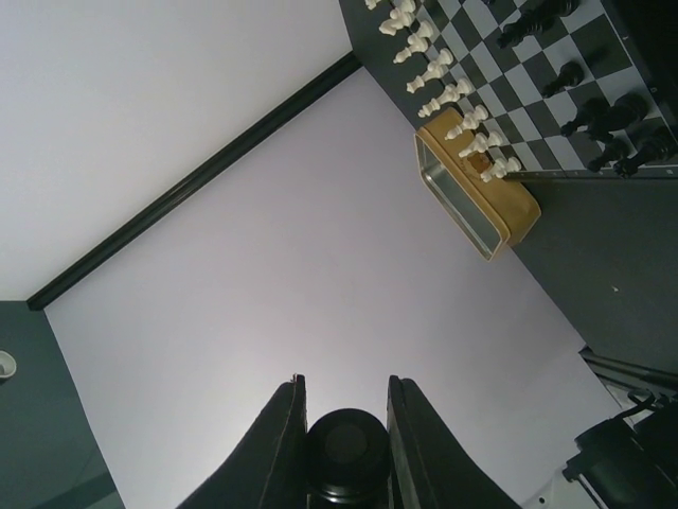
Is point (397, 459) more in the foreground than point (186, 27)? Yes
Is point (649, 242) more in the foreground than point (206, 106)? Yes
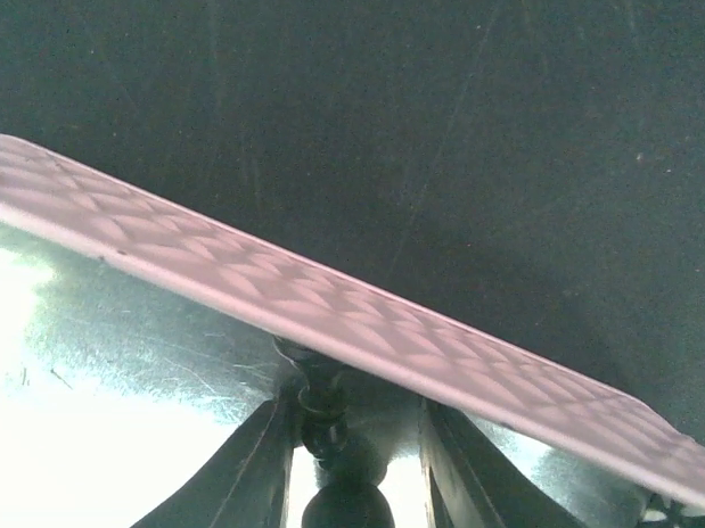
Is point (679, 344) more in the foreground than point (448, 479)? No
